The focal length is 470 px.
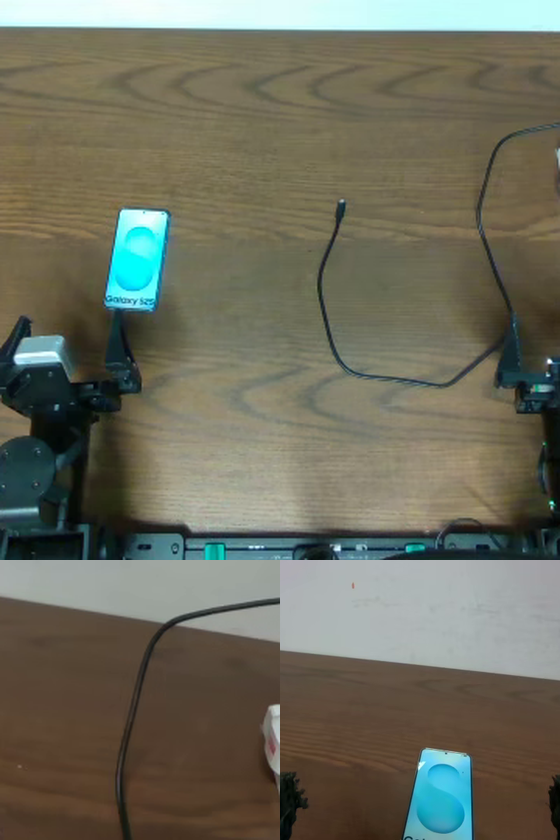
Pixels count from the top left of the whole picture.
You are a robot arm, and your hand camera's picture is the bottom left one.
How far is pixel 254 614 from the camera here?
604mm

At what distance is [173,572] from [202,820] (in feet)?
1.145

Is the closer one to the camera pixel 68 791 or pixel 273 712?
pixel 68 791

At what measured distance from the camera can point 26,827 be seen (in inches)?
12.48

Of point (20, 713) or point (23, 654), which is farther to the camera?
point (23, 654)

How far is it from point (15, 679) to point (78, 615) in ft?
0.562

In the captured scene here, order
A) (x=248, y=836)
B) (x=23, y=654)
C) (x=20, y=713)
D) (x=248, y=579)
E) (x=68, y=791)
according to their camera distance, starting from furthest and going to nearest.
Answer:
(x=248, y=579) > (x=23, y=654) > (x=20, y=713) > (x=68, y=791) > (x=248, y=836)

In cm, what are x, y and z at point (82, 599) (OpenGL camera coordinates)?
(-7.1, 12.9, -61.2)

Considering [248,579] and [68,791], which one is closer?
[68,791]

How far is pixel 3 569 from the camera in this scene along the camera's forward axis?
1.973ft

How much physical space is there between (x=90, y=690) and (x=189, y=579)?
8.61 inches

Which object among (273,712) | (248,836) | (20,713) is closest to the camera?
(248,836)

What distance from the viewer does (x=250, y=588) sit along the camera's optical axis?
23.04 inches

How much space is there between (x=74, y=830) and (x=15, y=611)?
35.2 centimetres

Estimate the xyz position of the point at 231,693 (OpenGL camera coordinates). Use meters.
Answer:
(0.099, 0.007, -0.492)

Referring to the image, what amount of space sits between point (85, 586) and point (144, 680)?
183 millimetres

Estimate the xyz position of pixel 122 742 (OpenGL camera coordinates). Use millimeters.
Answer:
(-13, -35, -400)

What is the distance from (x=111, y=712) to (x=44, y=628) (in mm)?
179

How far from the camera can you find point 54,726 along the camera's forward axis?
0.410m

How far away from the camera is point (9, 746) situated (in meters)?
0.383

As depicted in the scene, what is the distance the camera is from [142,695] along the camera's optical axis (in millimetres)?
468

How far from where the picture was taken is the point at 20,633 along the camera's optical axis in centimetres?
54.7

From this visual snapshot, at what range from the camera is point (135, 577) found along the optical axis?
592mm
